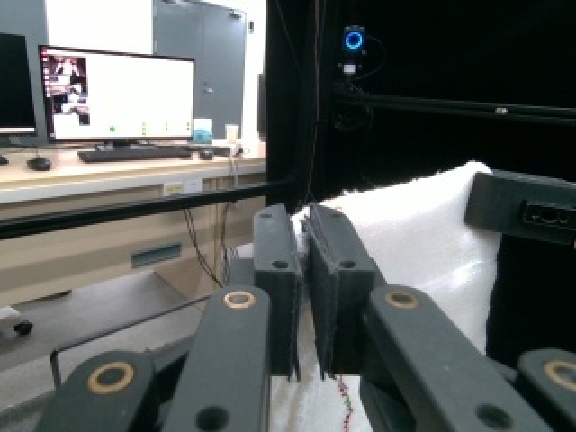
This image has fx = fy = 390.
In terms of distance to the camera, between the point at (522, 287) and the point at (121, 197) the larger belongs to the point at (121, 197).
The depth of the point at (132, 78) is 1.6 m.
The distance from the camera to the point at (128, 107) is 1.6 m.
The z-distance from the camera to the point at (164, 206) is 1.1 m.
